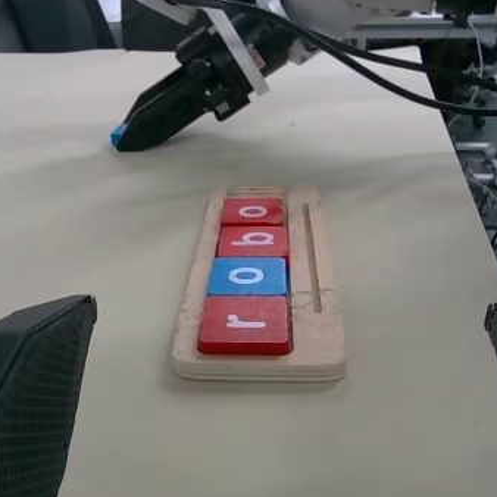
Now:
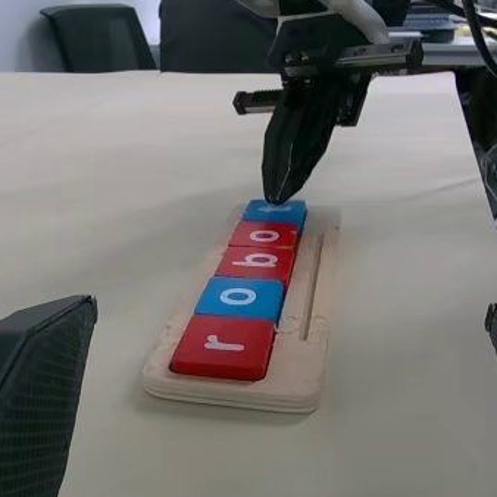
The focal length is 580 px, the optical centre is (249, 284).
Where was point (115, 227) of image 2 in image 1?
[109, 209]
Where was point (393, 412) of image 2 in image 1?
[413, 378]
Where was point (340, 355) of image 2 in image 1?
[354, 326]
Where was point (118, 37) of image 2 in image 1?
[75, 14]
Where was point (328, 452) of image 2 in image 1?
[358, 419]
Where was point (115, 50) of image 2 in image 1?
[73, 27]
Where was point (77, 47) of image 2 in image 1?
[34, 25]
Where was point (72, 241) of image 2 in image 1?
[67, 226]
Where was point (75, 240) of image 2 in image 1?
[70, 224]
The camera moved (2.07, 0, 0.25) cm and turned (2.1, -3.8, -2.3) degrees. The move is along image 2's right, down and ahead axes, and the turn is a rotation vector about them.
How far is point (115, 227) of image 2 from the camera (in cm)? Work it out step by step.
Same point in image 1: (109, 209)
Lens distortion: small
Without the rotation = (109, 209) rotated by (-2.1, 3.8, 2.3) degrees = (152, 227)
Shift in x = 152 - 115 = 37 px
Pixels from centre = 152 - 249 = -97 px
Depth = (focal length * move right - pixels from centre * move ahead) / shift = (580 * 2.07 - (-97) * 0.25) / 37 = (1200.6 - (-24.25)) / 37 = 1224.85 / 37 = 33.1 cm
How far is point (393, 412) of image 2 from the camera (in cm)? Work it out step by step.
Same point in image 1: (413, 378)
Lens distortion: small
Without the rotation = (413, 378) rotated by (-2.1, 3.8, 2.3) degrees = (452, 410)
Shift in x = 452 - 393 = 59 px
Pixels from centre = 452 - 249 = 203 px
Depth = (focal length * move right - pixels from centre * move ahead) / shift = (580 * 2.07 - 203 * 0.25) / 59 = (1200.6 - 50.75) / 59 = 1149.85 / 59 = 19.5 cm
